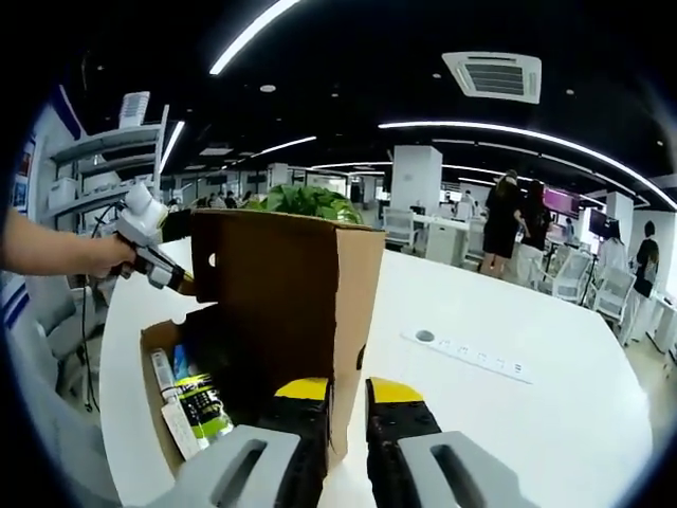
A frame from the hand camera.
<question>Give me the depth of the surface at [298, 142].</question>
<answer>It's about 4738 mm away.</answer>
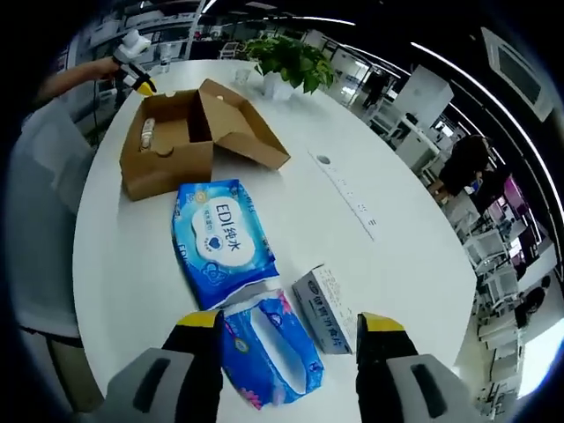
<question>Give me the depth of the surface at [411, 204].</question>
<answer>It's about 546 mm away.</answer>
